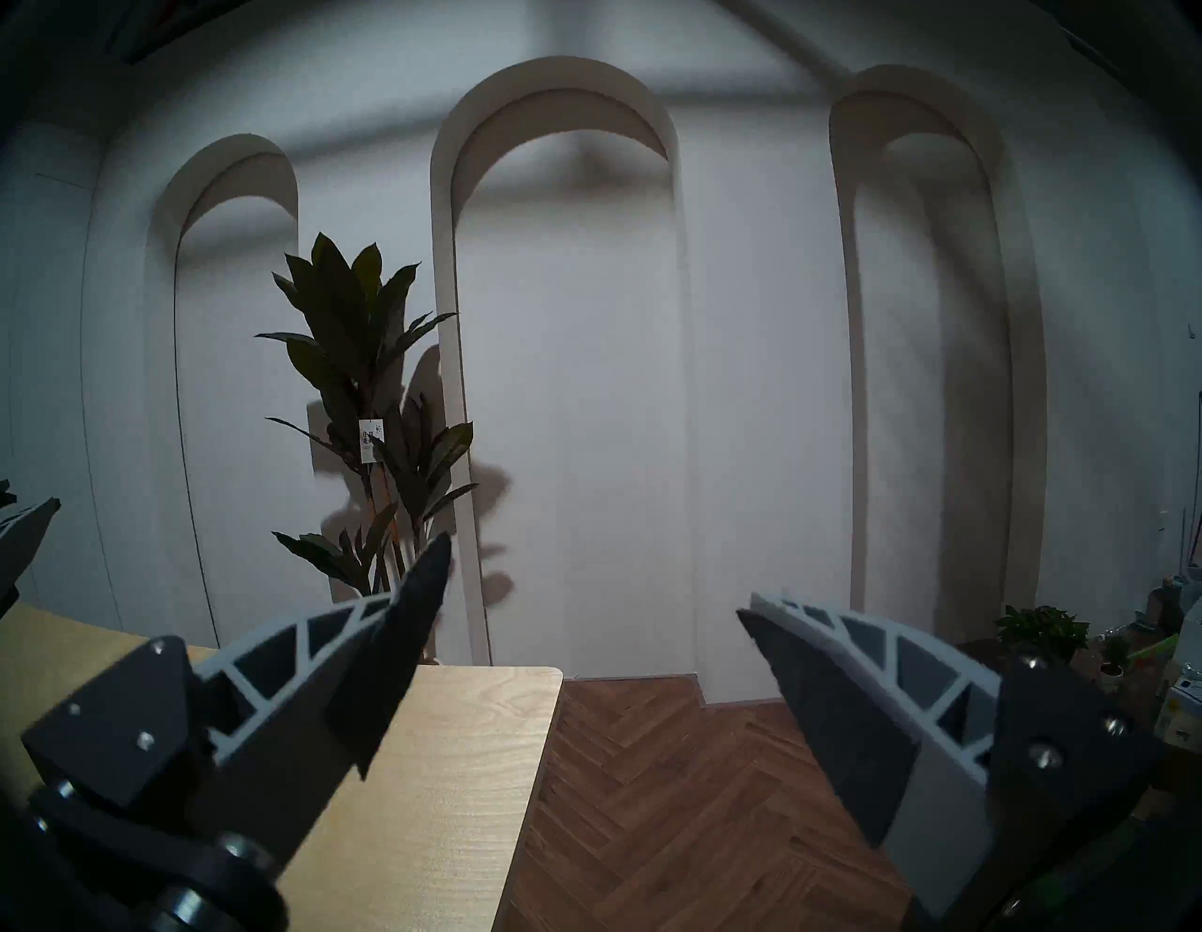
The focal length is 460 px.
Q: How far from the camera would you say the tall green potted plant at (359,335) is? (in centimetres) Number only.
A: 120.1
